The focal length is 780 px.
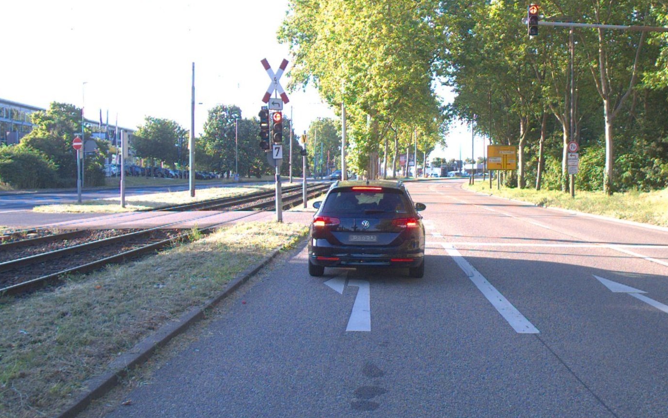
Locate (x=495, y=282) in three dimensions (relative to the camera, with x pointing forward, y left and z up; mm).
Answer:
(11733, -2450, -1064)

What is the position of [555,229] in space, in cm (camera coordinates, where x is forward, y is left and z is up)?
(2330, -674, -60)

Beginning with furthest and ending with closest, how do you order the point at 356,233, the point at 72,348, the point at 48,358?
the point at 356,233, the point at 72,348, the point at 48,358

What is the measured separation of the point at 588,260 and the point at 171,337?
9.85 metres

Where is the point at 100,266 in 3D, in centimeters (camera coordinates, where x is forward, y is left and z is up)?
(1371, 399, -93)

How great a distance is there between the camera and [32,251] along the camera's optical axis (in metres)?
17.7

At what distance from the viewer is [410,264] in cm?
1127

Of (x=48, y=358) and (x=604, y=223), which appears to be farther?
(x=604, y=223)

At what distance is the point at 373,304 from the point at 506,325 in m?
1.82

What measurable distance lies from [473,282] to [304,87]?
58654 mm

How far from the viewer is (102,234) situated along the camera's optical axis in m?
22.0

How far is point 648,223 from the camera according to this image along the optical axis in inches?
1026

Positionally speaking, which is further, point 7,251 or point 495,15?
point 495,15

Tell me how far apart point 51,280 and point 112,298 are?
3068mm

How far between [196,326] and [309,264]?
232 inches

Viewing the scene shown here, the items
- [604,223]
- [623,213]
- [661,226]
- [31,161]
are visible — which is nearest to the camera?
[661,226]

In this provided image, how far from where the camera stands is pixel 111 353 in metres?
6.44

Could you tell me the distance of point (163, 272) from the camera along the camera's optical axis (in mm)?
11643

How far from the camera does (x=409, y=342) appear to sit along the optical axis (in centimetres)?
735

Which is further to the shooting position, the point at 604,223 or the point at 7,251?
the point at 604,223

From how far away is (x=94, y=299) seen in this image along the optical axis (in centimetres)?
913

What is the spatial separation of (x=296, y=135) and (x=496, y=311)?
26.1 m

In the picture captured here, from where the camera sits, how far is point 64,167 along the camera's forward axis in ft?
261
